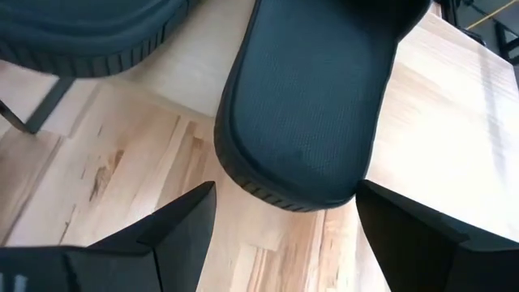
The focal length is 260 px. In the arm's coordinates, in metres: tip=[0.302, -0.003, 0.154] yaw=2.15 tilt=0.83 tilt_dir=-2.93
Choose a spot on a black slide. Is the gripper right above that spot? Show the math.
Black slide: at (298, 116)
Spot straight below the gripper: (289, 191)
Gap right in the image ~ 0.000 m
Gap up in the image ~ 0.030 m
Image right, in the arm's axes = (cos(yaw), sin(yaw)) = (cos(2.15), sin(2.15)) = (-0.547, 0.837)
Image up, in the arm's axes = (-sin(yaw), cos(yaw)) = (-0.837, -0.547)
Move = gap right * image right + gap up * image up = 0.000 * (-0.547, 0.837) + 0.030 * (-0.837, -0.547) = (-0.025, -0.016) m
Target = tip + move = (0.302, -0.003) + (-0.025, -0.016) = (0.277, -0.019) m
Distance to move = sqrt((-0.025)**2 + (-0.016)**2) = 0.030 m
Lined up (within 0.02 m)? 0.030 >= 0.02, so no
